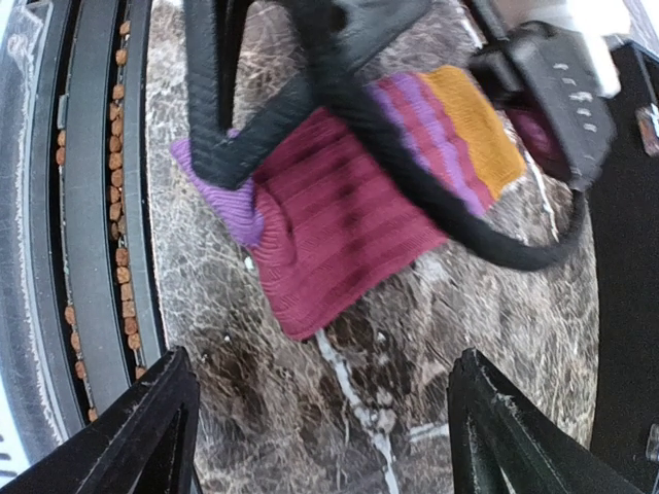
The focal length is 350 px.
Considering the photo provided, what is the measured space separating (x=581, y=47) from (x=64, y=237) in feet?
0.670

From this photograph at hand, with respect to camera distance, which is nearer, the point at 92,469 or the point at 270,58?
the point at 92,469

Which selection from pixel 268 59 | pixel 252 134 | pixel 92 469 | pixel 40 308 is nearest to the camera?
pixel 92 469

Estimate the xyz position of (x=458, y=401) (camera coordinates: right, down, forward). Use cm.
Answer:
(3.4, 3.7, 7.5)

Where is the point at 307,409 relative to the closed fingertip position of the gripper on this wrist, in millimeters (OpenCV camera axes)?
(-7, 45, 72)

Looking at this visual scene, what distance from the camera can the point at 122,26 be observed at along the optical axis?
0.139 meters

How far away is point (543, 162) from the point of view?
0.101m

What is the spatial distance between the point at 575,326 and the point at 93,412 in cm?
29.8

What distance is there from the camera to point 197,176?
103mm

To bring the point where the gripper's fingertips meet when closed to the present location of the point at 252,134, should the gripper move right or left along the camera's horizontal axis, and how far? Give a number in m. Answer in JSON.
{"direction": "left", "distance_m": 0.020}

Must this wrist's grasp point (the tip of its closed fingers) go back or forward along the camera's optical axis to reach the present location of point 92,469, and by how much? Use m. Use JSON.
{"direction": "back", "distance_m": 0.042}

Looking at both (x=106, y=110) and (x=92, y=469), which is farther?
(x=106, y=110)

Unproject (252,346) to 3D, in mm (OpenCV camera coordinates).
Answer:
(-29, 43, 148)

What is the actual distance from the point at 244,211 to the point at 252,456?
11.5 cm

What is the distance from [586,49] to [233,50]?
4.02 inches

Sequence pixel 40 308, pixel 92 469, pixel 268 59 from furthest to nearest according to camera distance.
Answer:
pixel 268 59 > pixel 40 308 > pixel 92 469

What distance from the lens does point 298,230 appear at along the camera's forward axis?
14.4 cm

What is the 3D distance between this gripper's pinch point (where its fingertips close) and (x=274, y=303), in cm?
6.6

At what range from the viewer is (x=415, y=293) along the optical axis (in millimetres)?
169

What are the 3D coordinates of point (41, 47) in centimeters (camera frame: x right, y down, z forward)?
(-14.3, -10.3, 12.2)

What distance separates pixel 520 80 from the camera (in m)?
0.079

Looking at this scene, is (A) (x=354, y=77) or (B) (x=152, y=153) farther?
(B) (x=152, y=153)

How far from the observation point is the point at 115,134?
141 millimetres

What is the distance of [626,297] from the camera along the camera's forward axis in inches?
7.34

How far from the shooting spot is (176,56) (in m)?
0.144

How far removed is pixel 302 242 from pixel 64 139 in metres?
0.125

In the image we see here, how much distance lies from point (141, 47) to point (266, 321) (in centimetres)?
14.6
